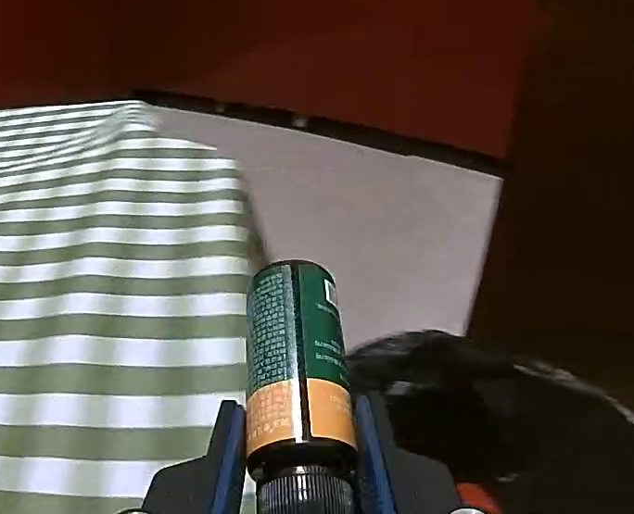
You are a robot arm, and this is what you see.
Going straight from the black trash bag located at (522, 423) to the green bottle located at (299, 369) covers 246 millimetres.
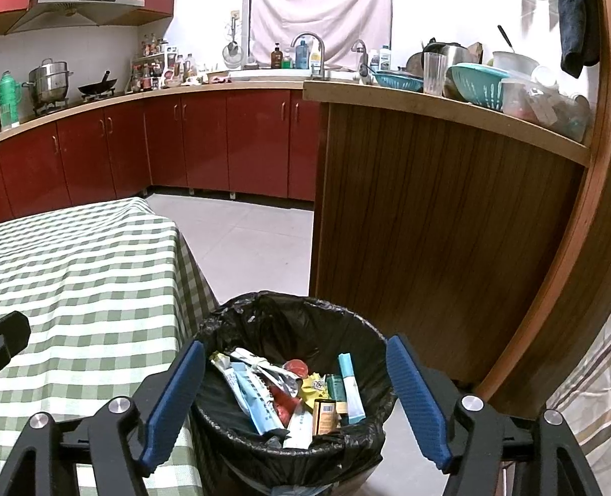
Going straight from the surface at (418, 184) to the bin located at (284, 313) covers 352 millimetres.
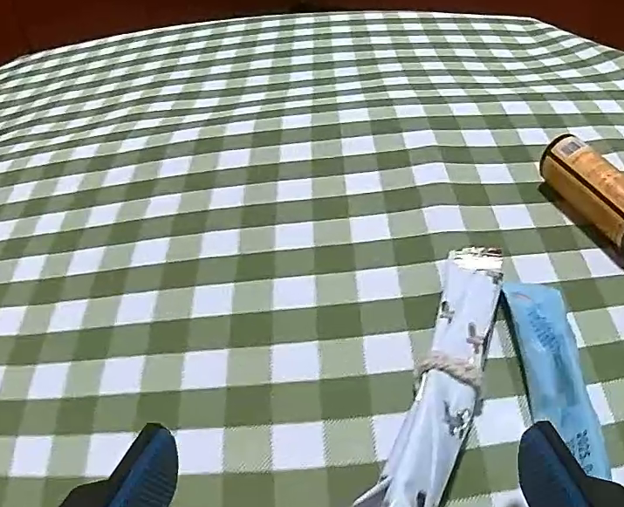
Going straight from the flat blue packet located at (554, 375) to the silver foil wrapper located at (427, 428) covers 40 millimetres.
